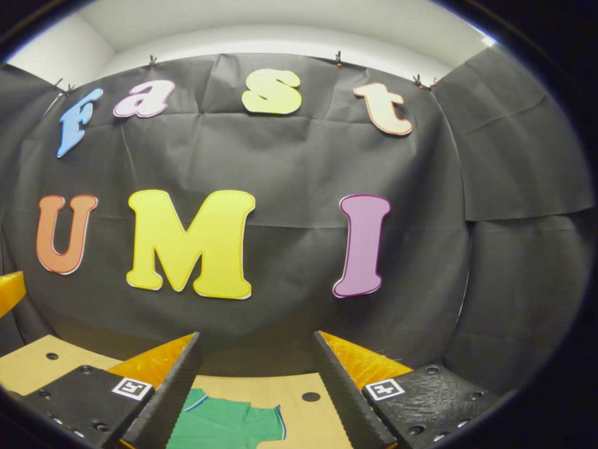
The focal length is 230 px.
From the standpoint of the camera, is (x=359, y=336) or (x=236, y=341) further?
(x=359, y=336)

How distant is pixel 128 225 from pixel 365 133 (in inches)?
31.09

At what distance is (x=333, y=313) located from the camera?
1.928ft

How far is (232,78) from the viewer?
0.64 metres

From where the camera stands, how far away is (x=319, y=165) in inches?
24.45

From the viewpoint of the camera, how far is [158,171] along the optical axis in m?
0.54

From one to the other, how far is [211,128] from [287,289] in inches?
22.89

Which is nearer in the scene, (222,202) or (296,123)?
(222,202)

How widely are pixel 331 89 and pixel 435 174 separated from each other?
1.640ft

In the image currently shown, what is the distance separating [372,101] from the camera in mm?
661

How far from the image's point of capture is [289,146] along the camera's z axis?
0.62 meters

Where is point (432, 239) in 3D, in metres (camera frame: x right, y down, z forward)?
(0.426, 0.045, 0.616)

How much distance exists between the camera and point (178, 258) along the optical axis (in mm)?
509

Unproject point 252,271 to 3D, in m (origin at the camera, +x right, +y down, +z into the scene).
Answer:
(-0.116, 0.135, 0.546)

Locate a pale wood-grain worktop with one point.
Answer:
(28,365)

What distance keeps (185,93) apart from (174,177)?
40.3 cm

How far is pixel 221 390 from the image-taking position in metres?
0.46

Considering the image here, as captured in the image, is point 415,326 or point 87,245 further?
point 415,326
